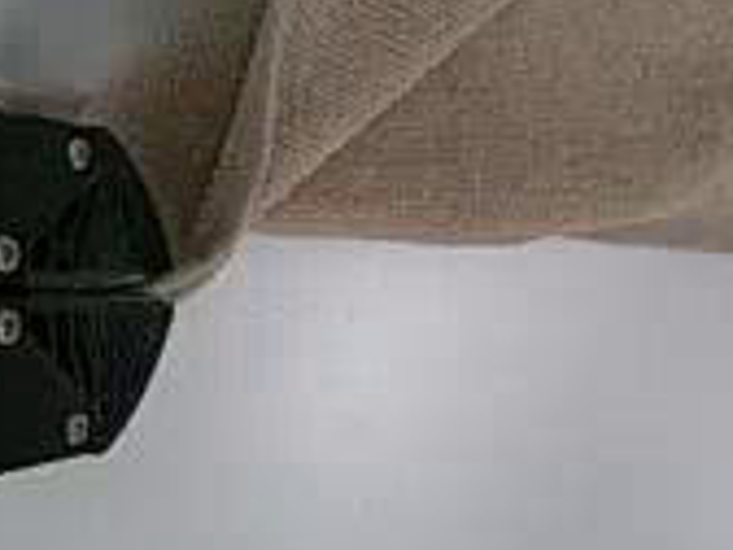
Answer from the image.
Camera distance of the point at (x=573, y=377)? It's 13.4 inches away.
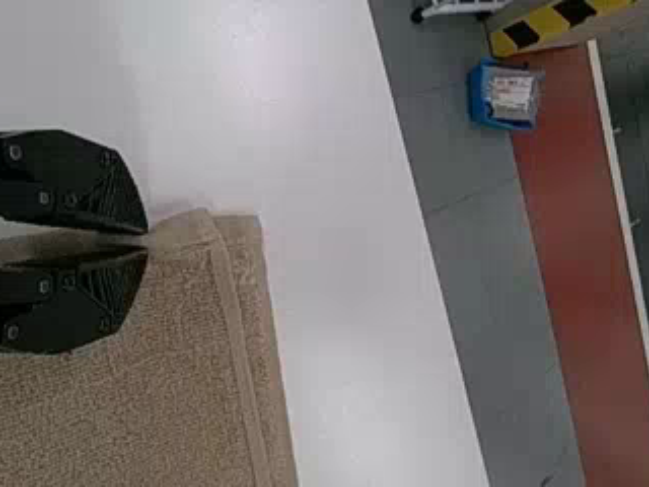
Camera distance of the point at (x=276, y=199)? It's 10.0 inches away.
